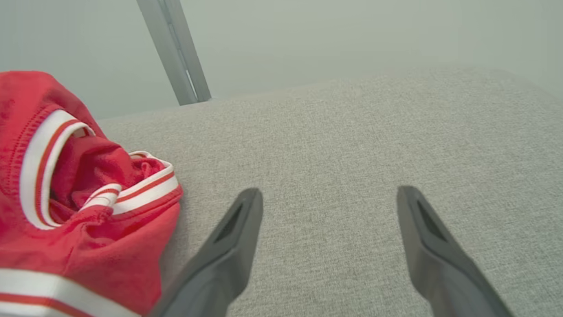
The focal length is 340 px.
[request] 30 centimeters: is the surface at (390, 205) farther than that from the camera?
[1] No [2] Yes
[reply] [1] No
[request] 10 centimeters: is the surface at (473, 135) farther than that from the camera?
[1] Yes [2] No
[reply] [1] Yes
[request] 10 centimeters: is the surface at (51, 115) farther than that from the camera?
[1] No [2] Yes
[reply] [2] Yes
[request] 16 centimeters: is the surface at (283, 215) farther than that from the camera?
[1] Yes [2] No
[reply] [1] Yes
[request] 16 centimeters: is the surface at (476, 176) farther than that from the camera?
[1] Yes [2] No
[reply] [1] Yes
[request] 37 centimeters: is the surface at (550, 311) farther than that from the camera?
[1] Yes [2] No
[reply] [2] No
